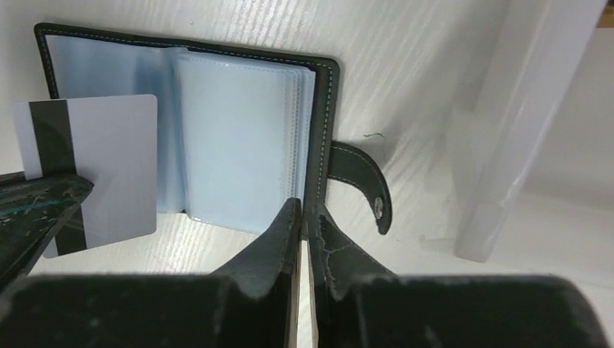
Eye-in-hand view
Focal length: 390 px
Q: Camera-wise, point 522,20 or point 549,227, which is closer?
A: point 522,20
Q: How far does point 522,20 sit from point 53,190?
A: 20.6 centimetres
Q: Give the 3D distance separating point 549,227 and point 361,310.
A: 19.6 centimetres
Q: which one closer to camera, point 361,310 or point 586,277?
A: point 361,310
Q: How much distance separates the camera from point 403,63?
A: 17.0 centimetres
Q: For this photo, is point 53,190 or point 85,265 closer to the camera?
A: point 53,190
